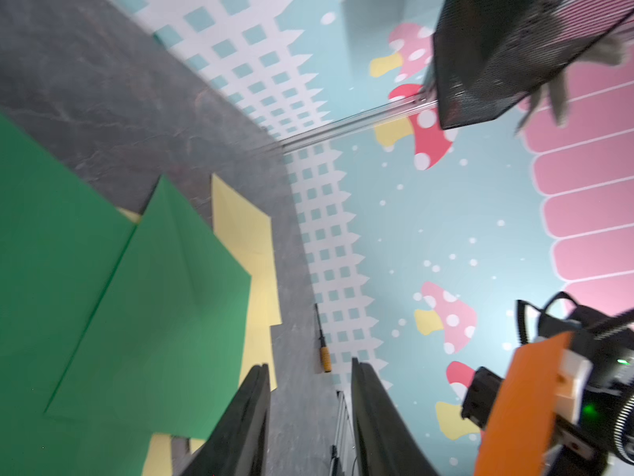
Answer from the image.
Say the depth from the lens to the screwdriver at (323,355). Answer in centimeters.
Around 67.9 cm.
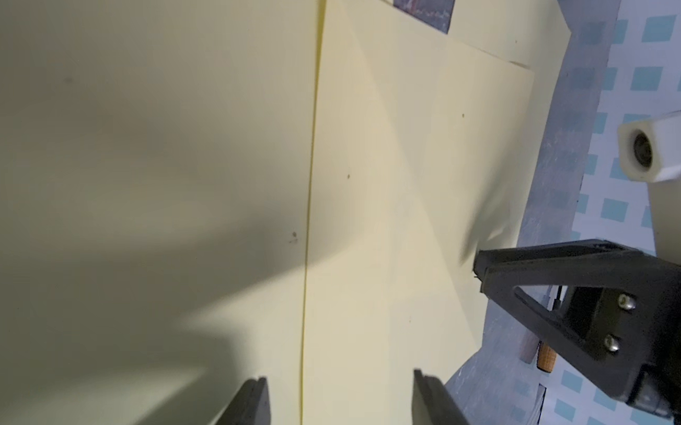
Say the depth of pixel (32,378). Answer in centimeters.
Around 6.3 cm.
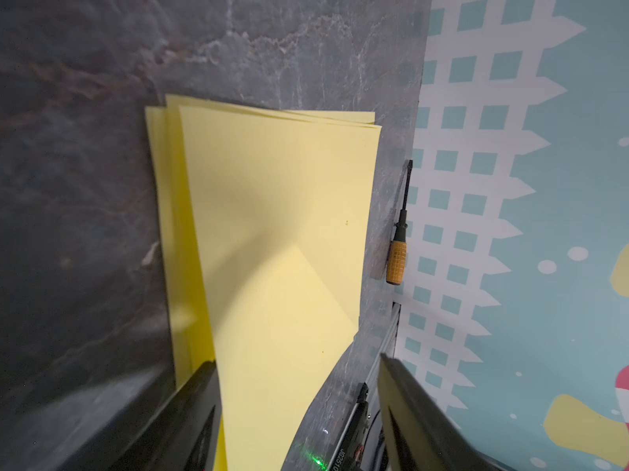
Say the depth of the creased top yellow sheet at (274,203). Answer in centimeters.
Around 12.0 cm.
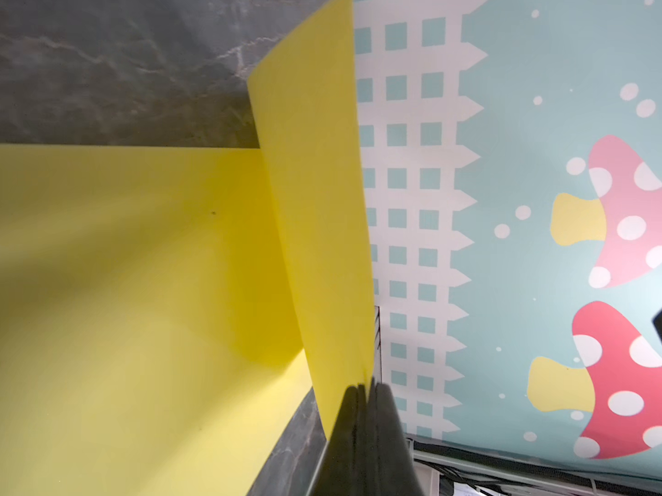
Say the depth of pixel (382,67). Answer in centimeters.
Around 41.3 cm.
